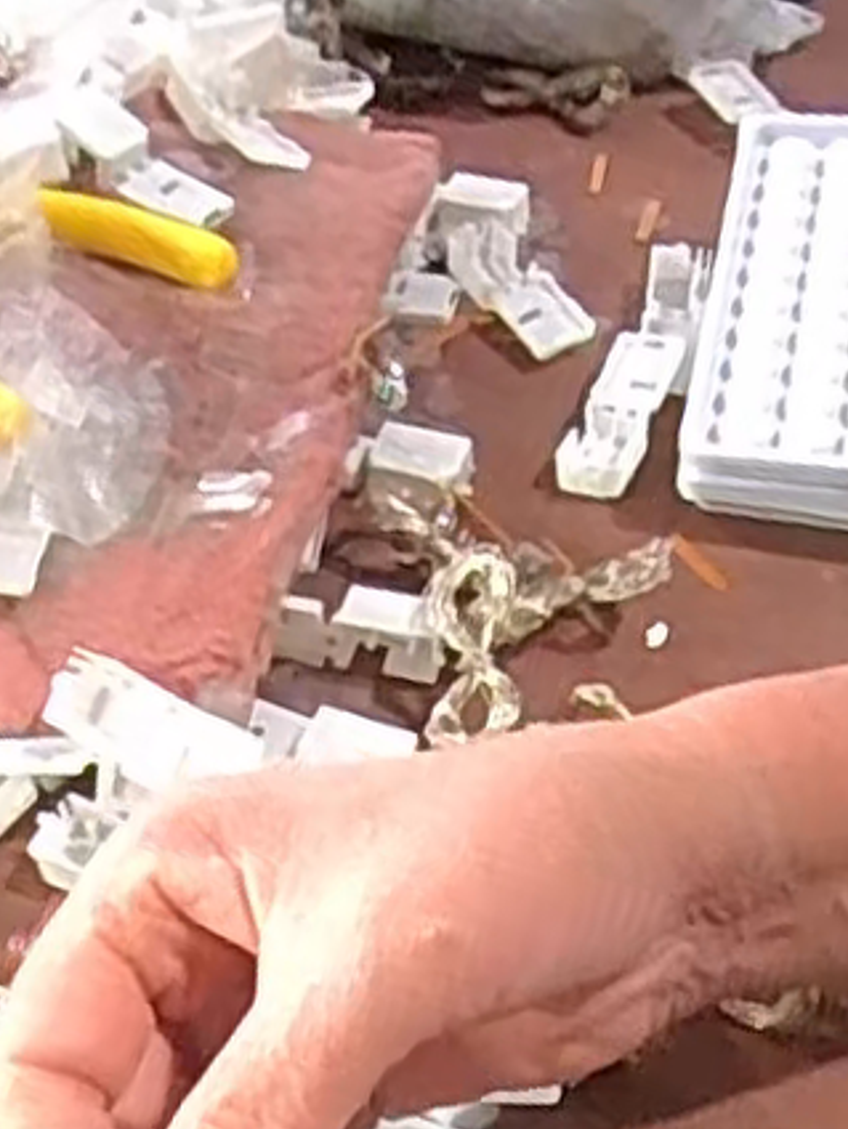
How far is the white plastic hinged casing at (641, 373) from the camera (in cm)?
46.4
